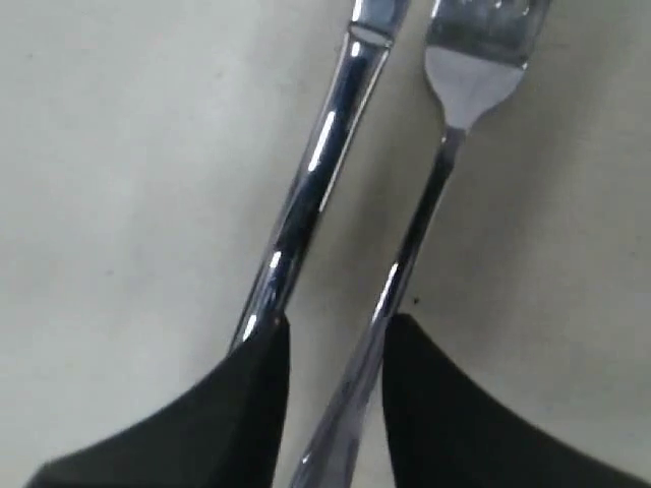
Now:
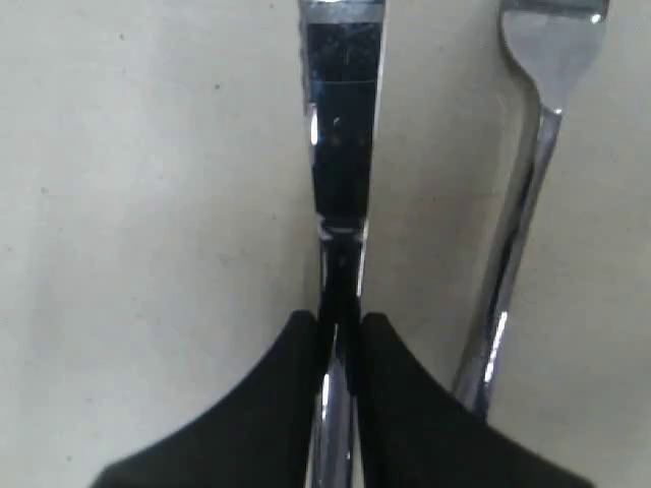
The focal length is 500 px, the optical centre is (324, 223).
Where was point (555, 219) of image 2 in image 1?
[622, 81]
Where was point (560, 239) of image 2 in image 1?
[624, 105]
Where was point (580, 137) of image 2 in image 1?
out of view
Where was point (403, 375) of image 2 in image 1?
on the gripper
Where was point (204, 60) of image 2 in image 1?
out of view
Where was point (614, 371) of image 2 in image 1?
out of view
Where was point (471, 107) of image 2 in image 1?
out of view
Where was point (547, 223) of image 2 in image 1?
[613, 85]
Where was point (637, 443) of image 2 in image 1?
out of view
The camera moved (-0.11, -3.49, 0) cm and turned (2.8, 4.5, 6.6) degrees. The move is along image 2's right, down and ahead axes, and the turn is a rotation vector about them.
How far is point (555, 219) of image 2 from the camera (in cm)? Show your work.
In image 1: (622, 81)
Lens distortion: small
Without the rotation = (622, 81) rotated by (-2.8, -4.5, -6.6) degrees = (552, 83)
Disparity in y = 83 - 219 = -136 px
Pixels from centre = 83 - 223 = -140 px
Depth = (focal length × move down - pixels from centre × move ahead) / disparity = (500 × (-3.49) - (-140) × 0) / (-136) = (-1745 - 0) / (-136) = -1745 / (-136) = 12.8 cm
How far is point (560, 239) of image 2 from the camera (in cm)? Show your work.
In image 1: (624, 105)
Lens distortion: small
Without the rotation = (624, 105) rotated by (-2.8, -4.5, -6.6) degrees = (557, 105)
Disparity in y = 105 - 239 = -134 px
Pixels from centre = 105 - 223 = -118 px
Depth = (focal length × move down - pixels from centre × move ahead) / disparity = (500 × (-3.49) - (-118) × 0) / (-134) = (-1745 - 0) / (-134) = -1745 / (-134) = 13.0 cm
